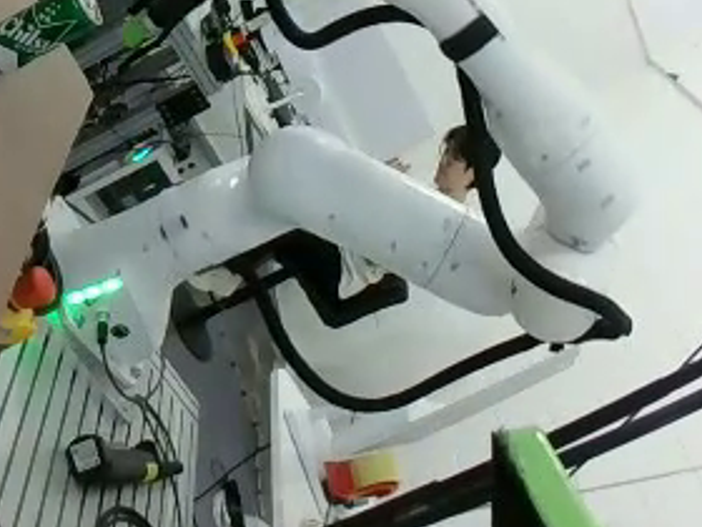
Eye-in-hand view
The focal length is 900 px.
Looking through the camera, the point at (96, 395) is about 107 cm away.
The camera's distance to the point at (337, 66) comes out to 277 cm.
The range from the camera to the point at (329, 96) is 279 cm.
From where the picture was taken, the point at (422, 209) is about 102 cm away.
As far as I can tell, the point at (23, 189) is 82 cm from the camera.
